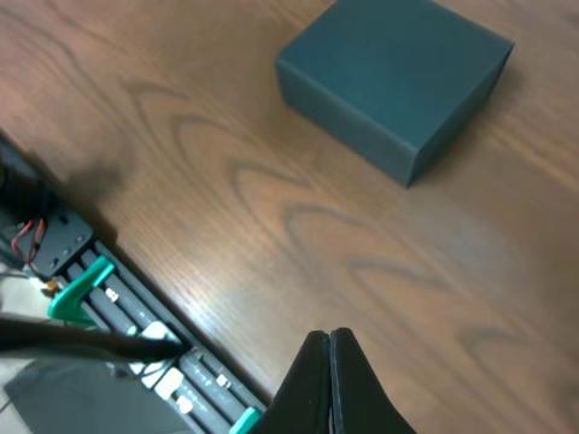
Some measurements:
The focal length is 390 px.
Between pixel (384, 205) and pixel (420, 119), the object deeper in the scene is pixel (384, 205).
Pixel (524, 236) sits 40.5 cm from the camera.
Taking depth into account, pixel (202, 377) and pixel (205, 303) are 7.8 cm apart.
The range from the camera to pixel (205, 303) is 43.6 cm.
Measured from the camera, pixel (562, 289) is 37.9 cm away.
